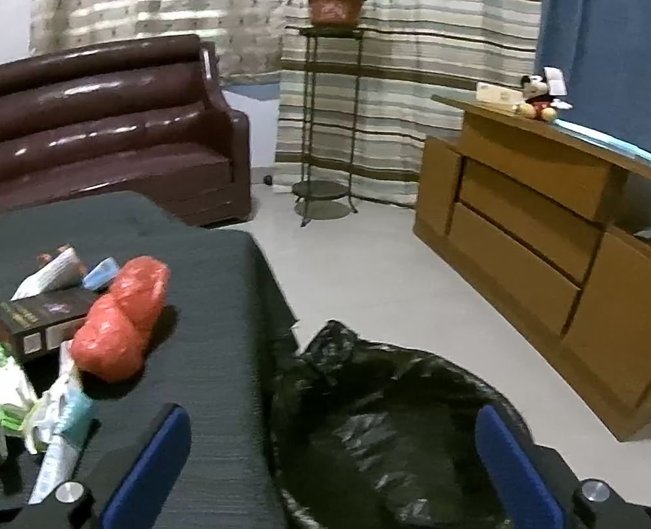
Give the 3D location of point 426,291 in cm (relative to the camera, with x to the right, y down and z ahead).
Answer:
(34.8, 9.0, 137.2)

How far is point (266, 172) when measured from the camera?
2276 millimetres

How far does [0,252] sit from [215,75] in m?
1.81

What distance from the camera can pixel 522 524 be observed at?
0.07 meters

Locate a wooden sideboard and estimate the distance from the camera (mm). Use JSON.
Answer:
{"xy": [565, 232], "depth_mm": 921}

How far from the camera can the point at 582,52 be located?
1.14 metres

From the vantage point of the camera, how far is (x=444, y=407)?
0.36 meters

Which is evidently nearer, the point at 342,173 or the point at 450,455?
the point at 450,455

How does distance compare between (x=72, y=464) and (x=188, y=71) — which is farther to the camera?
(x=188, y=71)

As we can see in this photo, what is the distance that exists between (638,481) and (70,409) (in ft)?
3.49

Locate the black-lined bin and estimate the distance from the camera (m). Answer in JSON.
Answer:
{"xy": [440, 364], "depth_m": 0.367}

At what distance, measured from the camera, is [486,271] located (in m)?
1.29

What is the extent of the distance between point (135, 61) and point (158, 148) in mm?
513

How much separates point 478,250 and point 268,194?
1.22 meters

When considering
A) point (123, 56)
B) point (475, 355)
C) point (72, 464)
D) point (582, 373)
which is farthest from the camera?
point (123, 56)

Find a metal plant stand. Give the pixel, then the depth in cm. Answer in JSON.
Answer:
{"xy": [328, 115], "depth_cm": 190.1}

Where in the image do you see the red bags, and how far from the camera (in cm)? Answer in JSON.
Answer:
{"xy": [125, 318], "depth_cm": 20.7}

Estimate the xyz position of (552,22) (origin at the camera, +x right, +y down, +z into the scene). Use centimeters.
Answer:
(87.9, -98.5, 121.0)

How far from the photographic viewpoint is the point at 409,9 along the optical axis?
160.2 centimetres

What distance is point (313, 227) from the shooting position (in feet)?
5.92

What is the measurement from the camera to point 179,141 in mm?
1852
